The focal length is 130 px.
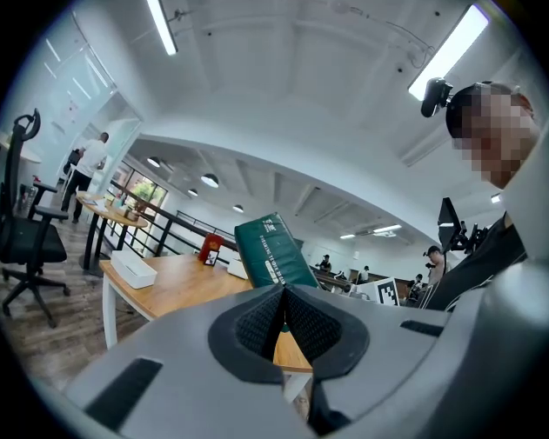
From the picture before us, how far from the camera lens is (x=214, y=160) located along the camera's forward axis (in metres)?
5.064

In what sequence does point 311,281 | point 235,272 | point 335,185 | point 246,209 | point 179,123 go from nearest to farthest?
point 311,281 → point 235,272 → point 335,185 → point 179,123 → point 246,209

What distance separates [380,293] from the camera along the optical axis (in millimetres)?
168

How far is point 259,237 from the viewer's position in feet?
0.683

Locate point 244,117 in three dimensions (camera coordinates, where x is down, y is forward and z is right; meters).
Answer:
(-1.767, 1.928, -0.542)

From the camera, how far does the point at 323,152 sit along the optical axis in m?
1.831

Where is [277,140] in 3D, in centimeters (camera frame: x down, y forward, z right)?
(-121.9, 184.3, 3.3)

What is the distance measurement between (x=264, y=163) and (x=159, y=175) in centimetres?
597.7

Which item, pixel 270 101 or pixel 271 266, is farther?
pixel 270 101

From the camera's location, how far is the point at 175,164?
4868 millimetres

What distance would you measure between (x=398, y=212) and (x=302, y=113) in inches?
94.55

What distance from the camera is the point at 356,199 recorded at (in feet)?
5.769

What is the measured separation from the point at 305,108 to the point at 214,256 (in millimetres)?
2752

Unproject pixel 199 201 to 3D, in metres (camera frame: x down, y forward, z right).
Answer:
(-1.030, 6.896, -4.237)

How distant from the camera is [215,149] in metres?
1.852

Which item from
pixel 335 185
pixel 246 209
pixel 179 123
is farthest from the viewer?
pixel 246 209

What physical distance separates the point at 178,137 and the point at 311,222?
6293mm

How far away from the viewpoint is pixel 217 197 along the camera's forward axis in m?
6.937

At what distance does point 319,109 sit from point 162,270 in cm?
305.7

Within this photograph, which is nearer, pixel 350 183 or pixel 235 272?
pixel 235 272

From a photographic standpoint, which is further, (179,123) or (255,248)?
(179,123)

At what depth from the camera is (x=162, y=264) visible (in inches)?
26.69

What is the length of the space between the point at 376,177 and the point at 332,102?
1.538 meters
